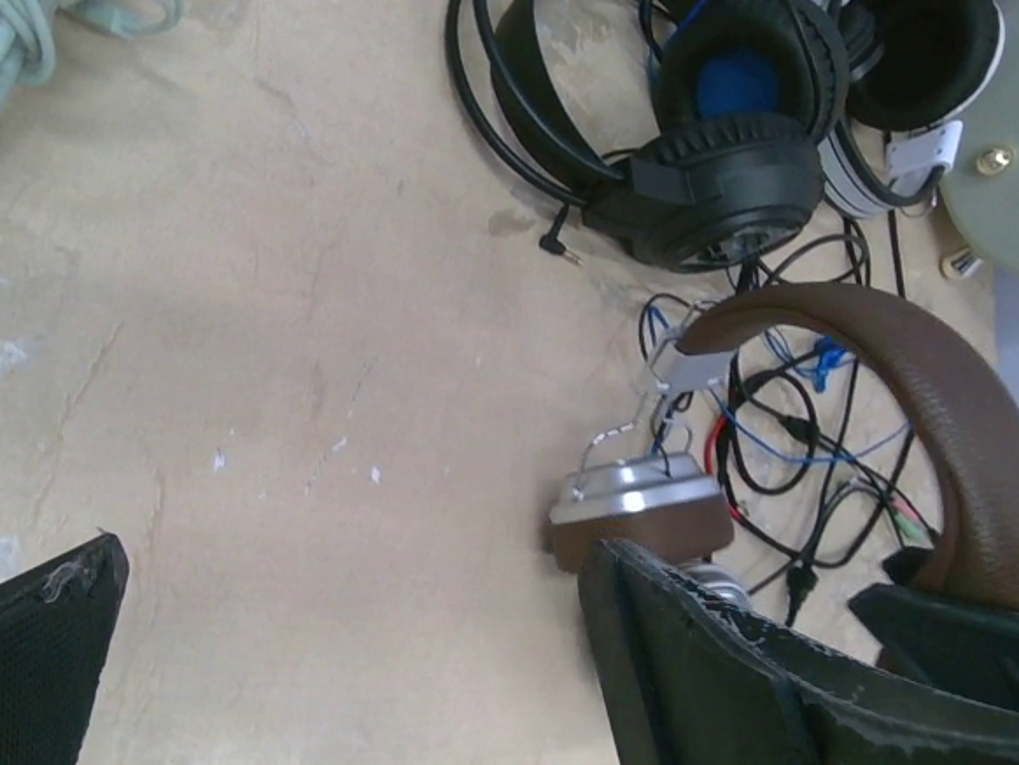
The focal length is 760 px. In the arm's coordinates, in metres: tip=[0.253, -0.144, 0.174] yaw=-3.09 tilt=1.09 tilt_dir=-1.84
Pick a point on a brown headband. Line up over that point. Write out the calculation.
Brown headband: pixel (983, 569)
Going straight down, the gripper lands at: (164, 553)
Gap right in the image ≈ 0.176 m
Gap up in the image ≈ -0.004 m
Image right, in the arm's axes = (cos(yaw), sin(yaw)) = (cos(-3.09), sin(-3.09)) = (-0.999, -0.052)
Image up, in the arm's axes = (-sin(yaw), cos(yaw)) = (0.052, -0.999)
Move = gap right · image right + gap up · image up = 0.176 · (-0.999, -0.052) + (-0.004) · (0.052, -0.999) = (-0.176, -0.005) m
Target = tip + move = (0.253, -0.144) + (-0.176, -0.005) = (0.077, -0.149) m
Length of the move = √((-0.176)² + (-0.005)²) = 0.176 m
Lined up already (within 0.02 m)? 0.176 ≥ 0.02, so no
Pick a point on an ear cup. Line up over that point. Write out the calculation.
Ear cup: pixel (822, 69)
Going straight down, the gripper lands at: (164, 553)
Gap right in the image ≈ 0.284 m
Gap up in the image ≈ 0.242 m
Image right, in the arm's axes = (cos(yaw), sin(yaw)) = (cos(-3.09), sin(-3.09)) = (-0.999, -0.052)
Image up, in the arm's axes = (-sin(yaw), cos(yaw)) = (0.052, -0.999)
Move = gap right · image right + gap up · image up = 0.284 · (-0.999, -0.052) + 0.242 · (0.052, -0.999) = (-0.271, -0.257) m
Target = tip + move = (0.253, -0.144) + (-0.271, -0.257) = (-0.018, -0.401) m
Length of the move = √((-0.271)² + (-0.257)²) = 0.373 m
Lined up already (within 0.02 m)? 0.373 ≥ 0.02, so no
